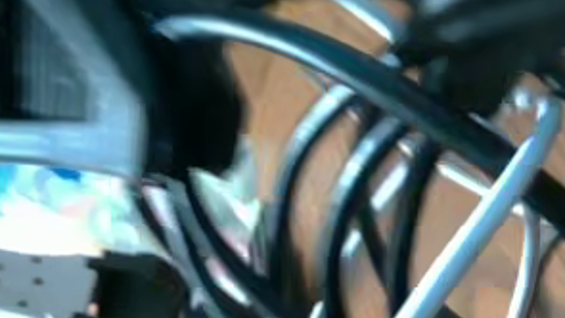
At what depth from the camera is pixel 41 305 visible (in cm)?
42.1

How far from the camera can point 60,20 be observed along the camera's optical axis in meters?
0.116

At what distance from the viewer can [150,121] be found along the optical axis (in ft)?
0.354

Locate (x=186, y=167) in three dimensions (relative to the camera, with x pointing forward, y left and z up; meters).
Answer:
(0.112, 0.017, -0.002)

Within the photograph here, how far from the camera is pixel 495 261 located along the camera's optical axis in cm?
28.0

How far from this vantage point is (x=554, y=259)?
24.2cm

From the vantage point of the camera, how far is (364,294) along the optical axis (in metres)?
0.405

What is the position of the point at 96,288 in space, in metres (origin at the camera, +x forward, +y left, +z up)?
(0.443, 0.134, -0.093)

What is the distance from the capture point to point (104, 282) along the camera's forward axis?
448 millimetres

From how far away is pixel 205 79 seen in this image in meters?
0.112

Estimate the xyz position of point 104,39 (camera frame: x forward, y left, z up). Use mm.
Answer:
(112, 31, 21)

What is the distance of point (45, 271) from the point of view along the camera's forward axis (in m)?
0.436
